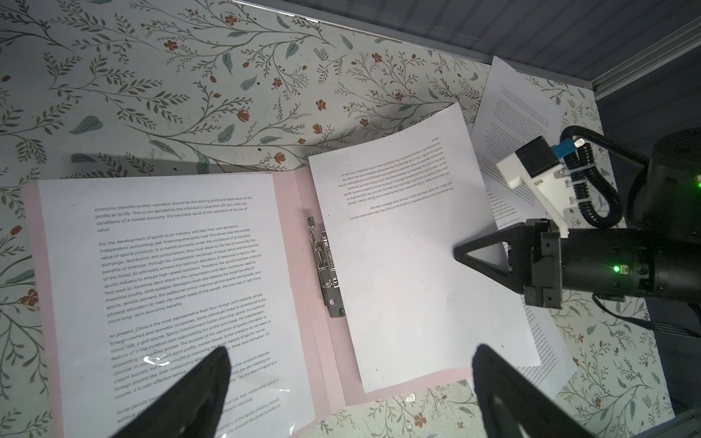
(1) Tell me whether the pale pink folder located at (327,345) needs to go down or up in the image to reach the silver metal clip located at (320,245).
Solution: up
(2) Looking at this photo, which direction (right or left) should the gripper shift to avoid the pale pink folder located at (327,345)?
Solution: right
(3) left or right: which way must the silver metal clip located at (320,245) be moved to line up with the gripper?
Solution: right
